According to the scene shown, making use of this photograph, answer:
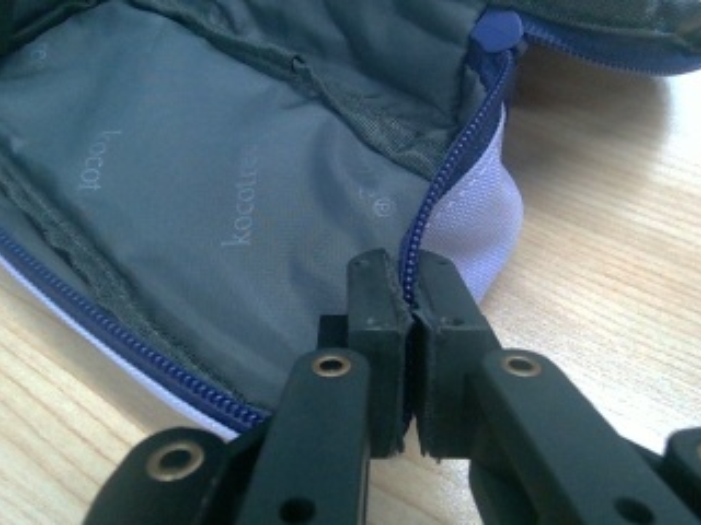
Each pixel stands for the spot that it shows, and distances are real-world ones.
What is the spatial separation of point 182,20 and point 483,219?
0.505 feet

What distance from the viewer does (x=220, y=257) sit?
5.33 inches

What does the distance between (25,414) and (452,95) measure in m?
0.159

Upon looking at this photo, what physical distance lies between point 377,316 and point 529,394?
2.7 centimetres

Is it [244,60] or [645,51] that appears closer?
[645,51]

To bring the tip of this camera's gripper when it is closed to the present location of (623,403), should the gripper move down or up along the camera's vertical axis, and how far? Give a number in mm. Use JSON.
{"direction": "down", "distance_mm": 26}

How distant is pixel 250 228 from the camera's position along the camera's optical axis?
0.464 feet

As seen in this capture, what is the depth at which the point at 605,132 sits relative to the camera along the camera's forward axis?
0.157 metres

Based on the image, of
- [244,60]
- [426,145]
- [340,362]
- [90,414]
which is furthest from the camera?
[244,60]

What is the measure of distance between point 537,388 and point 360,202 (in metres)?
0.086

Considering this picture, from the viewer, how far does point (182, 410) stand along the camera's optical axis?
104 mm

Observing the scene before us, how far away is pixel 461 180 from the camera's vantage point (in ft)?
0.391

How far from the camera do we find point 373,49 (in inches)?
6.57

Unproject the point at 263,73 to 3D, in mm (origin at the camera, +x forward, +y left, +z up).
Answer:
(180, 33, 72)

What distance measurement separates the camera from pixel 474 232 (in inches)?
4.75

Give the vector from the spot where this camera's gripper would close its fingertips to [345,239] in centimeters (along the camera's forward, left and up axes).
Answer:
(2.3, 1.2, 1.5)

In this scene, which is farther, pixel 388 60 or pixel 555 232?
pixel 388 60

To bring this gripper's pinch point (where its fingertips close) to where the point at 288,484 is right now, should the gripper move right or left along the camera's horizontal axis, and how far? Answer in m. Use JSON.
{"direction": "left", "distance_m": 0.017}

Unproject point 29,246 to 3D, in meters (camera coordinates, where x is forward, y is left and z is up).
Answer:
(0.144, 0.097, 0.005)

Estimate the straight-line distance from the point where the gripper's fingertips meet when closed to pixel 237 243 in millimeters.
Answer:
52

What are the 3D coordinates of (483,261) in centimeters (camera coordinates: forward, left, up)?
(12.0, -3.4, 0.0)

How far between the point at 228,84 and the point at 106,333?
0.110 metres

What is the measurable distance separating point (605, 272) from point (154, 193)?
14.0 cm

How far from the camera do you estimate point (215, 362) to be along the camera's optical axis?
114 mm

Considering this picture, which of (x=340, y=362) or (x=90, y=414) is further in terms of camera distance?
(x=90, y=414)

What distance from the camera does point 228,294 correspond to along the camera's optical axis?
12.6cm

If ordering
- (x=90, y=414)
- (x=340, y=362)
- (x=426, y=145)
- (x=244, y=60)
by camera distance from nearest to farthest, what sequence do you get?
(x=340, y=362)
(x=90, y=414)
(x=426, y=145)
(x=244, y=60)
